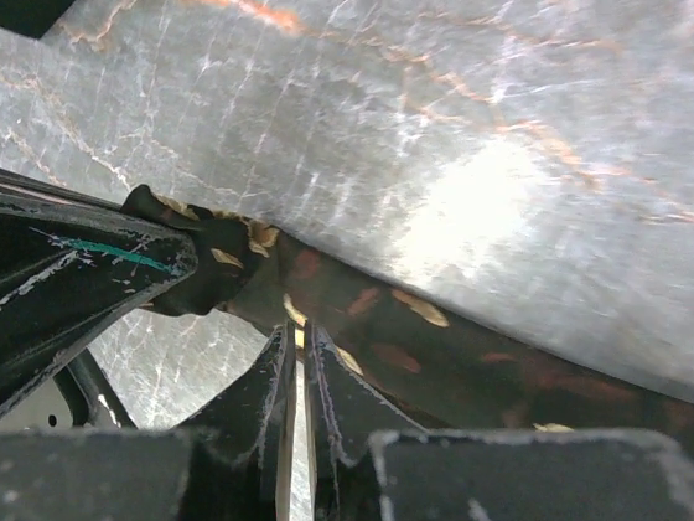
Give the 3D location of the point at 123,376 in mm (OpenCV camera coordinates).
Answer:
(-99, 51, 228)

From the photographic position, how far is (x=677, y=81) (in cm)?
14.3

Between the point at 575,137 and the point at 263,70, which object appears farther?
the point at 263,70

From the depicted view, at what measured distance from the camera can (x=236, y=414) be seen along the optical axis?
3.26 inches

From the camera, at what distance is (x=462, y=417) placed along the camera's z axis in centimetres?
15.7

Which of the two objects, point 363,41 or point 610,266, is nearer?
point 610,266

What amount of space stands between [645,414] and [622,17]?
0.10 meters

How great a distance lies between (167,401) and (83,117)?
0.13m

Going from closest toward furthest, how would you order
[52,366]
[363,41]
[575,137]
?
[52,366] < [575,137] < [363,41]

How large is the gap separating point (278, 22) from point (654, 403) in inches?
6.59

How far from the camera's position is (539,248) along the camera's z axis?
156 millimetres

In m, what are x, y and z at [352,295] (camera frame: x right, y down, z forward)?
(0.001, 0.011, 0.174)

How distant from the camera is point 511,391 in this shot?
0.502 feet

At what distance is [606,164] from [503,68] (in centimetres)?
4.0

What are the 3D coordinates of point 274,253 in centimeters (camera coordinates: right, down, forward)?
(-2.6, -0.2, 18.5)

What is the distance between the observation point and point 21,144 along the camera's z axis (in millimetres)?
257

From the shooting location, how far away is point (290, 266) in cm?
18.3

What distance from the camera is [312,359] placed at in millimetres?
119

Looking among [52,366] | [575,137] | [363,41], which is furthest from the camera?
[363,41]

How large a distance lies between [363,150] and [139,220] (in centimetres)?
7.6

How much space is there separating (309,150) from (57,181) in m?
0.14

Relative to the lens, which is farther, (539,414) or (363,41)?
(363,41)

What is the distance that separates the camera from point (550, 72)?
0.508 ft
